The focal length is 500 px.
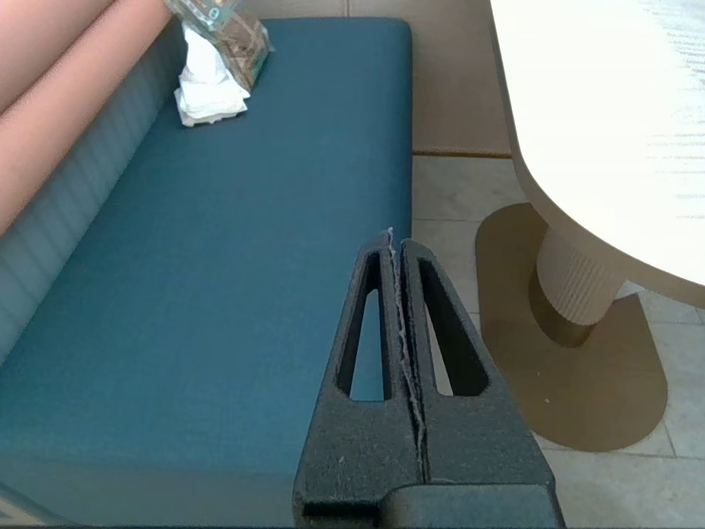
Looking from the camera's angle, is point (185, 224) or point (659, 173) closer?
point (659, 173)

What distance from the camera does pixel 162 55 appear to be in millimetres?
1057

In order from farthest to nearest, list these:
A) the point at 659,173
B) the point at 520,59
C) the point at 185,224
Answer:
the point at 185,224, the point at 520,59, the point at 659,173

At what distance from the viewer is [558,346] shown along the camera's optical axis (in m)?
1.156

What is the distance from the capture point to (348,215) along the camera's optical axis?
806 mm

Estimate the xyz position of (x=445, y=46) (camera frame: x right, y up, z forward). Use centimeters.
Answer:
(27.4, 64.4, 146.4)

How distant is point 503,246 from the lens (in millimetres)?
1361

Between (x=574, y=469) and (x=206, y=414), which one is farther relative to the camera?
(x=574, y=469)

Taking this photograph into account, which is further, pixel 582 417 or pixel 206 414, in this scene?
pixel 582 417

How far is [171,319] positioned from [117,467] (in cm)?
19.6

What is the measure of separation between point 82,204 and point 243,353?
425mm

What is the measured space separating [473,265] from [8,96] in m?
1.059

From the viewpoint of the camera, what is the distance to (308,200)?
0.836 m

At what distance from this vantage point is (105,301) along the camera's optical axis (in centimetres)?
70.3

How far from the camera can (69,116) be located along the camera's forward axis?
68.1 cm

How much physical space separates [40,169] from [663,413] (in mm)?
1220

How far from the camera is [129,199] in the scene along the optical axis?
85.8cm

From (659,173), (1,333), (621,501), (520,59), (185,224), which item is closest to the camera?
(659,173)

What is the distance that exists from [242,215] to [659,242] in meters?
0.618

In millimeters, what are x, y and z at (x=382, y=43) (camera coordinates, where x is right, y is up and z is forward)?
(74, 549, 1233)

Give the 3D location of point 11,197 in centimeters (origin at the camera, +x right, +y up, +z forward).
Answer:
(-41.3, 8.1, 59.0)

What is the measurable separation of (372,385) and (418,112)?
122.5cm

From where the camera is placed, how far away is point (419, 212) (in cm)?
145.8
